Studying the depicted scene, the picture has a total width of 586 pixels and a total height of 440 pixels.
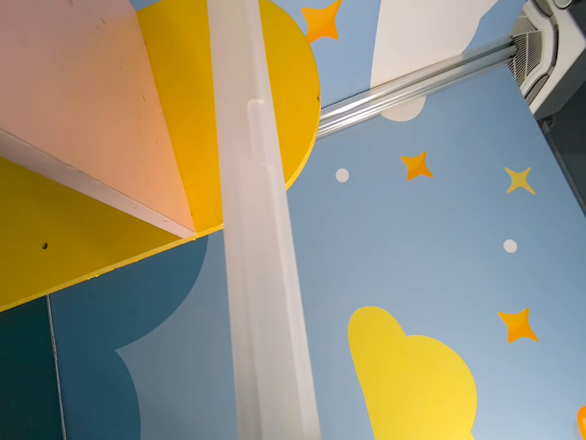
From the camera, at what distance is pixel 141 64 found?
284mm

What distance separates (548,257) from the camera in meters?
0.555

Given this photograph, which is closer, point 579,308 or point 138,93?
point 138,93

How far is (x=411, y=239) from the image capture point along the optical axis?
59.8 centimetres

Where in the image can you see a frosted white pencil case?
(261, 251)

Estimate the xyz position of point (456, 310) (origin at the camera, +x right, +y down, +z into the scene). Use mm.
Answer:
(273, 143, 554)

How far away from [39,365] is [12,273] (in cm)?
35.7

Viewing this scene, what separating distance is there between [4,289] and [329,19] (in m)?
0.472

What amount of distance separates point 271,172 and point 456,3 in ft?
1.875

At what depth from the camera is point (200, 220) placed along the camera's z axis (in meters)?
0.283

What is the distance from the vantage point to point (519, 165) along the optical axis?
605 mm

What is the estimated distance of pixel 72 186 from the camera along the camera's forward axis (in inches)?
6.42

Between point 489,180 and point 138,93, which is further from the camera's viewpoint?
point 489,180

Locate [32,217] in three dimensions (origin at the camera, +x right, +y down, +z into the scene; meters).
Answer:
(-0.232, 0.000, 0.307)

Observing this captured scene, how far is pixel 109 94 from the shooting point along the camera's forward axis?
210 millimetres

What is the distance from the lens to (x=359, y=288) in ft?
1.931

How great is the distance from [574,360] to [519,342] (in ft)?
0.263

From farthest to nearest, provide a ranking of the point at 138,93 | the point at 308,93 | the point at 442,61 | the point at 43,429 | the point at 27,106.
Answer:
the point at 442,61
the point at 43,429
the point at 308,93
the point at 138,93
the point at 27,106
